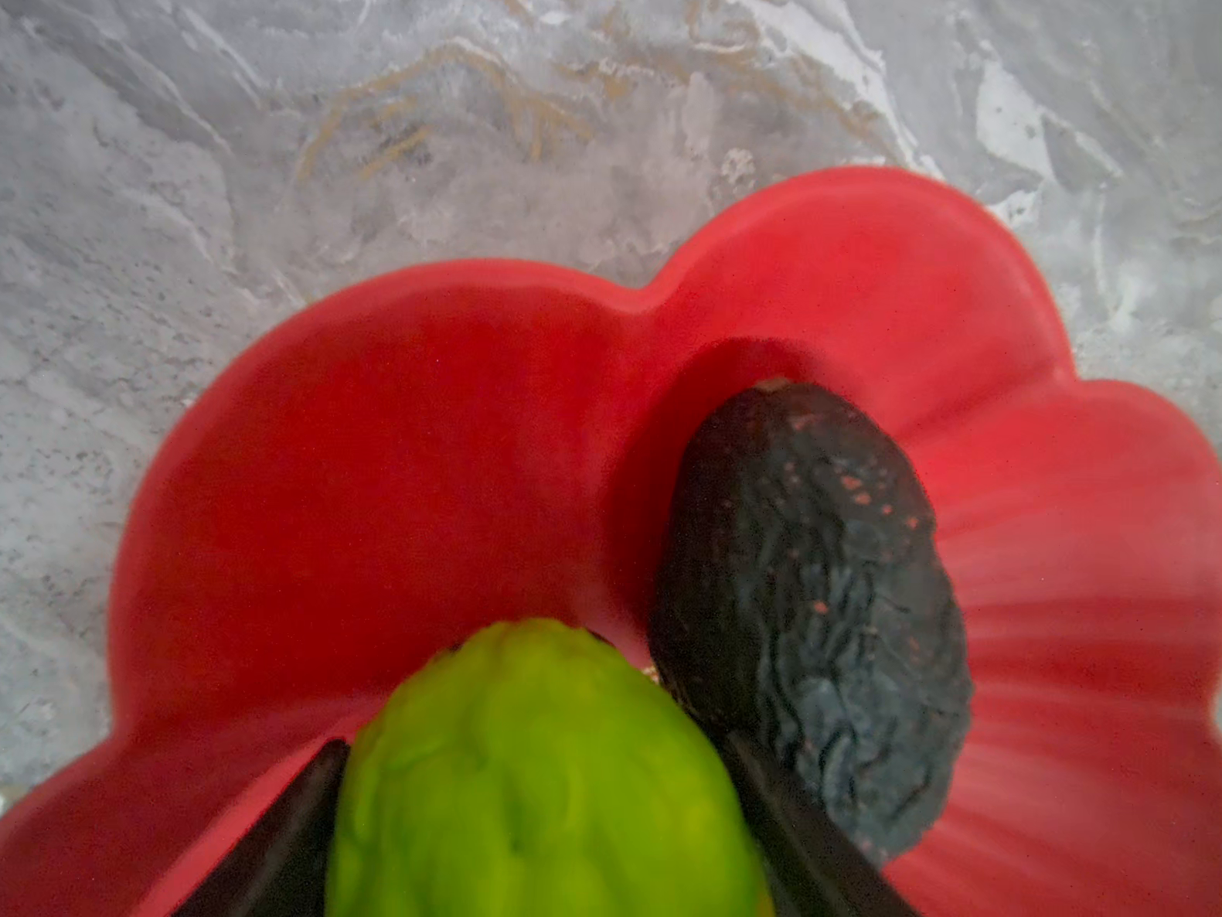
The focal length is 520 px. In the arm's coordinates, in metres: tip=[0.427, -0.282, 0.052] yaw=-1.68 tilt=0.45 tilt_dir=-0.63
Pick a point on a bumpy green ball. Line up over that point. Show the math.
Bumpy green ball: pixel (532, 776)
Going straight down, the gripper lands at: (496, 673)
Offset right in the image ≈ -0.006 m (measured in the arm's xy plane; from this camera angle, the point appears right of the landing spot)
Offset up in the image ≈ 0.013 m (measured in the arm's xy plane; from this camera angle, the point appears below the landing spot)
Image right, in the arm's axes = (cos(yaw), sin(yaw)) = (cos(-1.68), sin(-1.68)) = (-0.109, -0.994)
Image up, in the arm's axes = (-sin(yaw), cos(yaw)) = (0.994, -0.109)
Move = offset right × image right + offset up × image up = -0.006 × (-0.109, -0.994) + 0.013 × (0.994, -0.109) = (0.014, 0.005) m
Target = tip + move = (0.427, -0.282) + (0.014, 0.005) = (0.441, -0.277) m
Distance to move = √(0.014² + 0.005²) = 0.015 m
Lined up before moving (within 0.02 m)? 0.015 < 0.02, so yes
